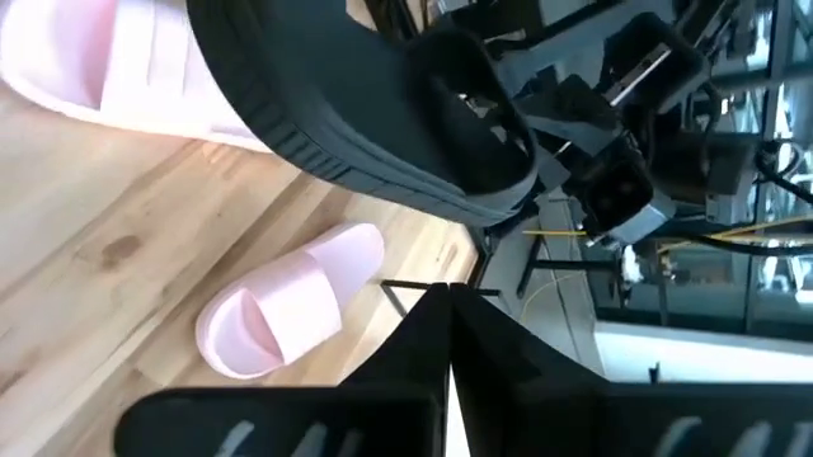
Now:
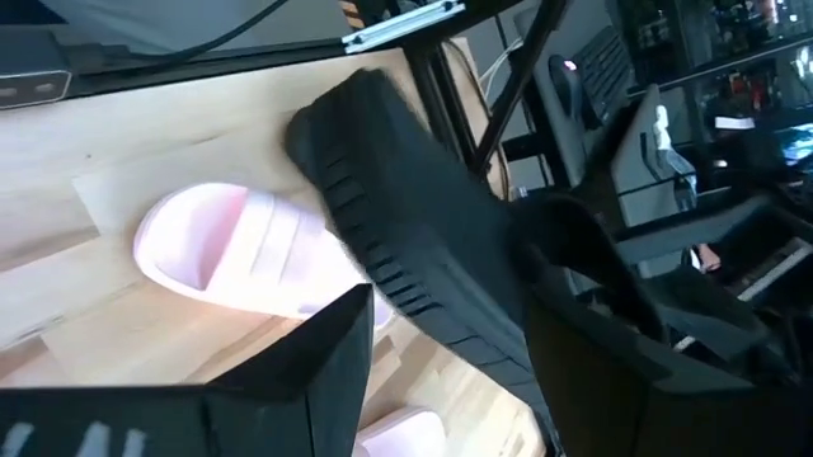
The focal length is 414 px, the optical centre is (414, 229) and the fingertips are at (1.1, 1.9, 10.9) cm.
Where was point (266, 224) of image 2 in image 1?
[150, 32]
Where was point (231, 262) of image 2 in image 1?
[120, 77]
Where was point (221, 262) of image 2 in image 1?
[108, 77]
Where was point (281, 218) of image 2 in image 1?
[167, 26]
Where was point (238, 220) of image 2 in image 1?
[114, 28]
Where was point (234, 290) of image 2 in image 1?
[133, 108]
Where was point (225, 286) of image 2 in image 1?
[121, 104]
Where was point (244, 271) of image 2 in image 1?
[138, 86]
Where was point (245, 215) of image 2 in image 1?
[121, 22]
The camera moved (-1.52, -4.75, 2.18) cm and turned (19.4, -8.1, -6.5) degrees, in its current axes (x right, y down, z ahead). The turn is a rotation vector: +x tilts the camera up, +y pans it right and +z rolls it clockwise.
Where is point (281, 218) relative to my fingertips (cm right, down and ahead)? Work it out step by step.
Match in image 1: (167, 26)
Lens distortion: too large to triangulate
Depth ≈ 34.4 cm
Right of the camera = (x - centre x) × depth / focal length = (281 - 414) × 34.4 / 414 = -11.1 cm
Down from the camera = (y - centre y) × depth / focal length = (218 - 229) × 34.4 / 414 = -0.9 cm
Offset = (right, down, depth) - fingertips = (-11.1, -0.9, 34.4) - (1.1, 1.9, 10.9) = (-12.2, -2.8, 23.5) cm
Is that point where the fingertips would close? no
